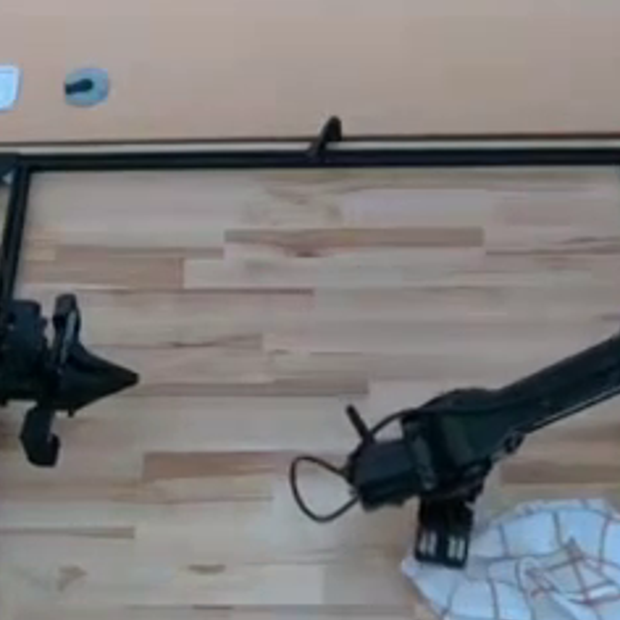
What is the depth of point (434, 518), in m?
0.899
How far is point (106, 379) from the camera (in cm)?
87.4
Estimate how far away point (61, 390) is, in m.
0.849
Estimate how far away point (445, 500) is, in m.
0.879
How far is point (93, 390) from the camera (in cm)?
88.1
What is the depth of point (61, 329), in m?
0.900
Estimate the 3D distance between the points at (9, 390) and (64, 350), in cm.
6.9
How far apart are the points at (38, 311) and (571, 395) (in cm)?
52.2
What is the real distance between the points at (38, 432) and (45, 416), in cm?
1.8
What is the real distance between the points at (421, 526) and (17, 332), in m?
0.455
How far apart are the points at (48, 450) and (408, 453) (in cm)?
35.0
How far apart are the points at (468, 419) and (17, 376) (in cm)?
44.6
